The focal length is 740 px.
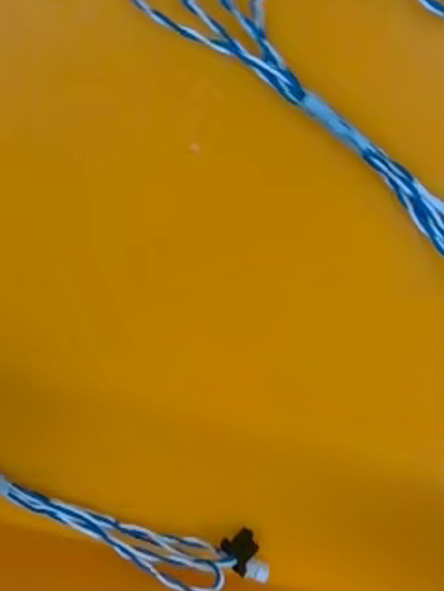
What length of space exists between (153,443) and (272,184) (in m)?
0.081

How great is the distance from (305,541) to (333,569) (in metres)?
0.014

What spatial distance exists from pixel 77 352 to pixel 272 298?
0.183ft

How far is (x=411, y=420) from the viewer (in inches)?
8.18

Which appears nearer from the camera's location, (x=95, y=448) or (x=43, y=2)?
(x=43, y=2)

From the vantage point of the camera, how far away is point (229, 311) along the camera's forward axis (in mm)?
199

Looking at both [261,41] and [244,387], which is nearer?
[261,41]

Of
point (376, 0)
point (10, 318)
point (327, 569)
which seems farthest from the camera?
point (327, 569)

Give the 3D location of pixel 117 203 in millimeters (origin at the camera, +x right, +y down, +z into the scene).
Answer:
(-27, -23, 192)

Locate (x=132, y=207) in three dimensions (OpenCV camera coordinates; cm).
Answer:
(-2.3, -2.2, 19.2)

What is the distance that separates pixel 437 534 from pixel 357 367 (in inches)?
2.44

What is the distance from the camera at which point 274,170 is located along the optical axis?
18.8 cm

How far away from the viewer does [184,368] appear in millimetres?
204

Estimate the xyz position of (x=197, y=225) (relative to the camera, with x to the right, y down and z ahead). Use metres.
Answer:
(-0.006, -0.018, 0.193)

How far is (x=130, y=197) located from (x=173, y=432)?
0.221ft

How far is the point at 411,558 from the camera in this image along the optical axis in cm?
22.1

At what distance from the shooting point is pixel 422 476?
0.699 ft

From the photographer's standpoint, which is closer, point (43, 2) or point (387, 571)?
point (43, 2)

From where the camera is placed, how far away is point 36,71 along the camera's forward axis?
0.183 meters

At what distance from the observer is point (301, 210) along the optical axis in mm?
191

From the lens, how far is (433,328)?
0.655ft

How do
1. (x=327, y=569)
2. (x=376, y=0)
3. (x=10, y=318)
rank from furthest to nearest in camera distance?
(x=327, y=569), (x=10, y=318), (x=376, y=0)

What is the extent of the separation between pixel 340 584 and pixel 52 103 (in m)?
0.164
